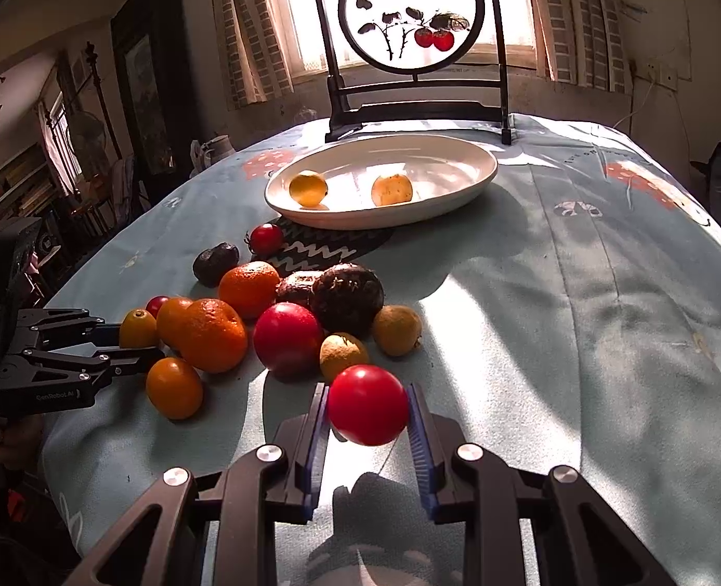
[request] The point at (290,132) is less than 40 cm from camera, true?
[reply] no
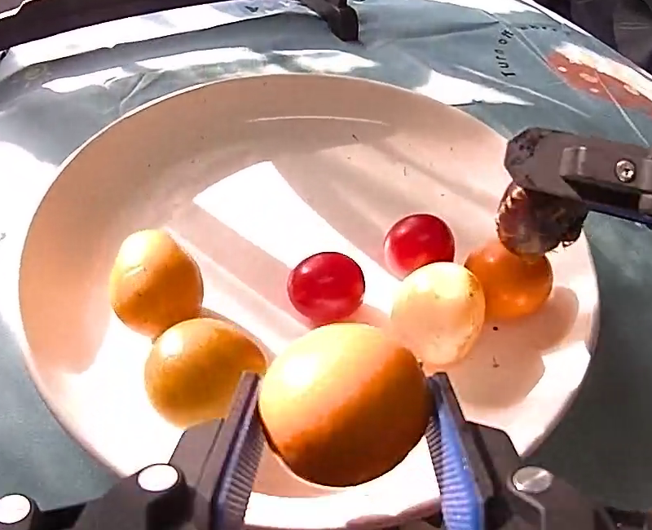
[request] The point at (167,270) is less than 8 cm from camera, true?
[reply] no
